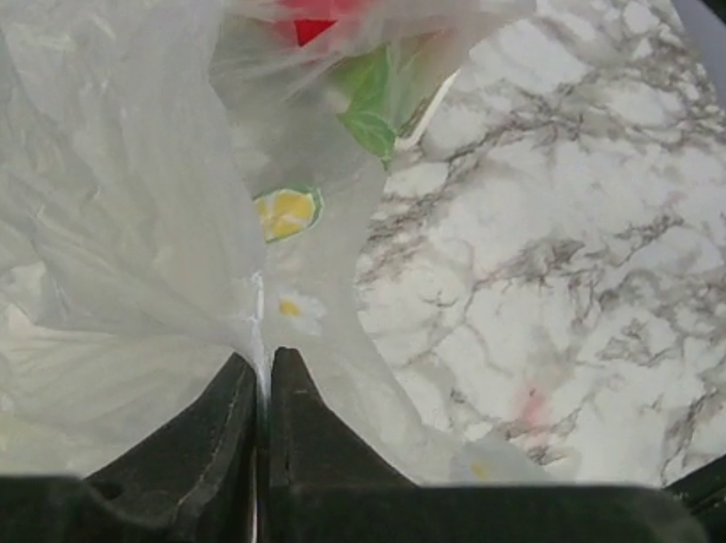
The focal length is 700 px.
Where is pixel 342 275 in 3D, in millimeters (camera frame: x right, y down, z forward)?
(-15, 3, 490)

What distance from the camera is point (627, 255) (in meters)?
0.64

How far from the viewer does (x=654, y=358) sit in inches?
24.30

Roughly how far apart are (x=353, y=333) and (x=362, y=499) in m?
0.45

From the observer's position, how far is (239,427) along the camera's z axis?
0.10 metres

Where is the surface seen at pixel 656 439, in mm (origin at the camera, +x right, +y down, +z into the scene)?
(238, 138, 587)

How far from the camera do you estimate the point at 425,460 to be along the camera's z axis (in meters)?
0.47

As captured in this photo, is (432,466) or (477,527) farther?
(432,466)

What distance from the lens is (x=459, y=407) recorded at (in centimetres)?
50.4

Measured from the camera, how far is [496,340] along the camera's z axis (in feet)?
1.77

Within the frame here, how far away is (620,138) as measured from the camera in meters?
0.70

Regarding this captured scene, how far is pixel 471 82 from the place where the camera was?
0.62 metres

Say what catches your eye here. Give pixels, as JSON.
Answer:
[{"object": "citrus slice", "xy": [287, 214]}]

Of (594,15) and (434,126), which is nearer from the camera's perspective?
(434,126)

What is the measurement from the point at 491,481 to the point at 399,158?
25.1 cm

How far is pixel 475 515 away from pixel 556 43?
0.73 m

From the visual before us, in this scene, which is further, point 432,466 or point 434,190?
point 434,190

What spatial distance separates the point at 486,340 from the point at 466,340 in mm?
18
